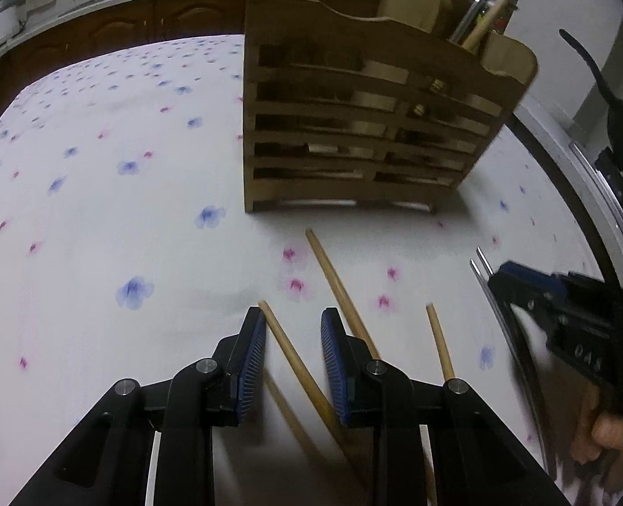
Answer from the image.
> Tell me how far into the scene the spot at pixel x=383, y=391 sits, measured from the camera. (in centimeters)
7 centimeters
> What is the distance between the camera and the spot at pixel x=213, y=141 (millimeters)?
180 millimeters
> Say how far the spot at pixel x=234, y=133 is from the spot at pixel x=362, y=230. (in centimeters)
12 centimeters
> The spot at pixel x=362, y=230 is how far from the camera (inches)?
6 inches
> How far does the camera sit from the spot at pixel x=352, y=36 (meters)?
0.08 meters
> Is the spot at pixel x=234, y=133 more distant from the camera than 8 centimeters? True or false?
True
